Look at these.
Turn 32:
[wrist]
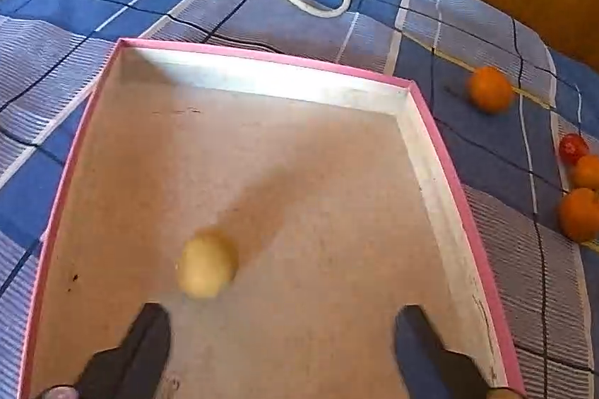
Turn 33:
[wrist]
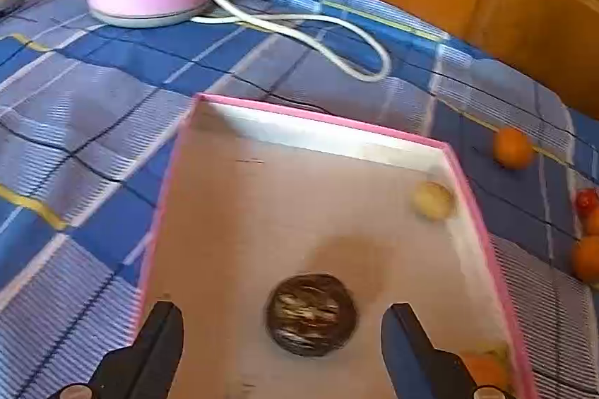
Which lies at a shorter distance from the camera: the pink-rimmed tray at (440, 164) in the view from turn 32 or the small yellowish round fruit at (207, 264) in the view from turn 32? small yellowish round fruit
